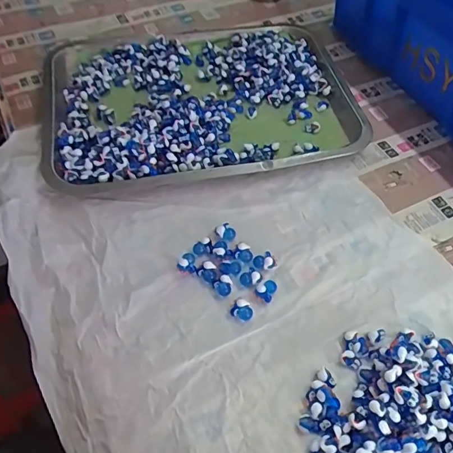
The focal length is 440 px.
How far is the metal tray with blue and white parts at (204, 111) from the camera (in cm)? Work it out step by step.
Endpoints: (39, 165), (368, 121)
True span ≈ 40.7 cm
Apparent span = √((368 - 39)² + (165 - 121)²) = 332 px
Depth = focal length × true span / apparent span = 440 × 40.7 / 332 = 53.9 cm
